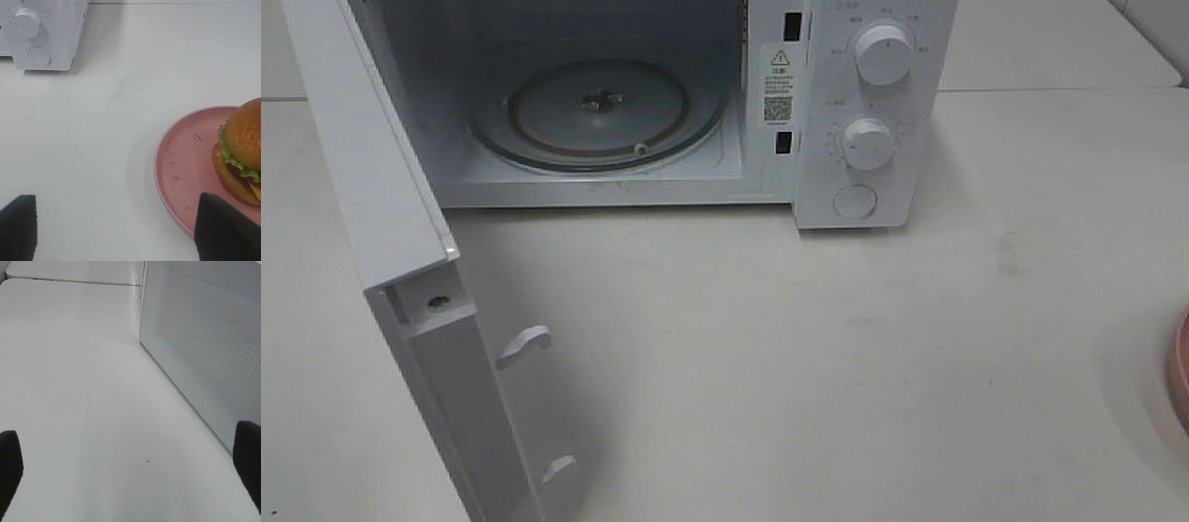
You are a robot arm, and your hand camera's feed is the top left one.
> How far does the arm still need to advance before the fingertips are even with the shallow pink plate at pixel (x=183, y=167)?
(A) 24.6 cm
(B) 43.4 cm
(A)
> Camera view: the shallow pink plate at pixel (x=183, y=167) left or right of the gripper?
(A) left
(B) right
(B)
